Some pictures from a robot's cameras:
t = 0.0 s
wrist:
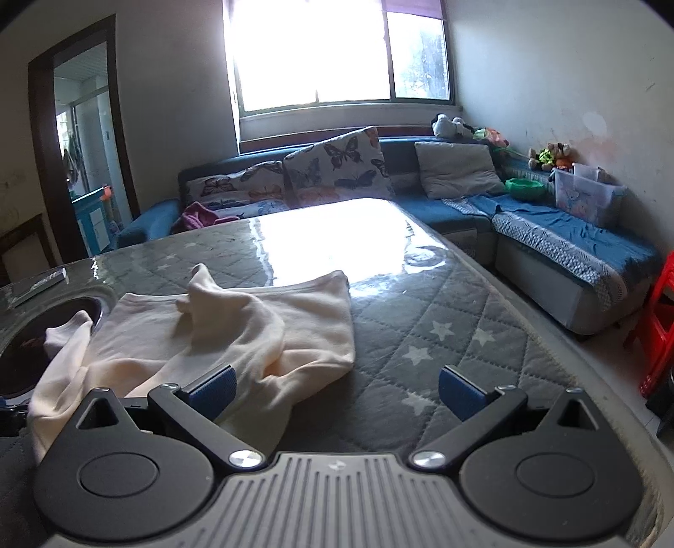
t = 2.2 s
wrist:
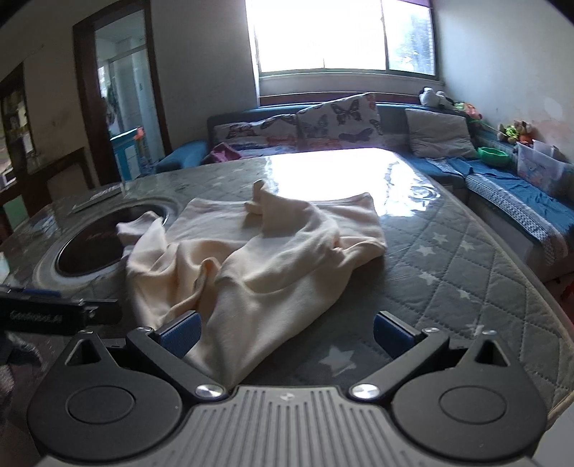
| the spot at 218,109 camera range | 1.87 meters |
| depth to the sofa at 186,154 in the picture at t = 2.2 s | 1.45 meters |
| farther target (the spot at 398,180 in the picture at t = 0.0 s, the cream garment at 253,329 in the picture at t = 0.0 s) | The spot at 398,180 in the picture at t = 0.0 s |
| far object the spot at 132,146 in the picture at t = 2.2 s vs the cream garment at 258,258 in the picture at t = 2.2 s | The spot at 132,146 in the picture at t = 2.2 s |
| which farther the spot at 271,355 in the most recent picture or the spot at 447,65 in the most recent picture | The spot at 447,65 in the most recent picture |
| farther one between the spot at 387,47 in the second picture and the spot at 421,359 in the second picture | The spot at 387,47 in the second picture |
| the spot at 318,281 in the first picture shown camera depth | 0.33 meters |
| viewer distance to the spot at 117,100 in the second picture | 2.98 meters |
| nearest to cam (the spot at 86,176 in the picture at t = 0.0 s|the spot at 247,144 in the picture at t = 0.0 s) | The spot at 247,144 in the picture at t = 0.0 s |
